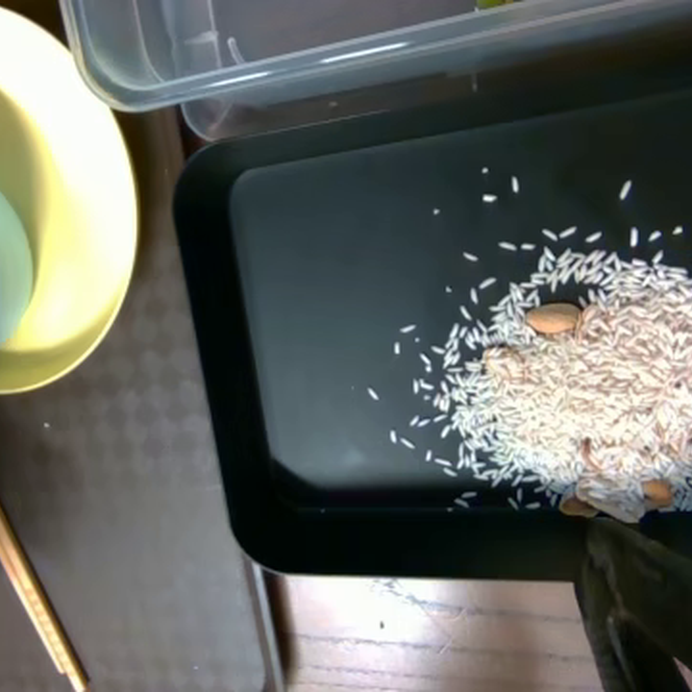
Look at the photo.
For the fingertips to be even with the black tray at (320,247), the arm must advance 19.7 centimetres.
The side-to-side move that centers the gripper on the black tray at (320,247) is 2.4 centimetres to the right.
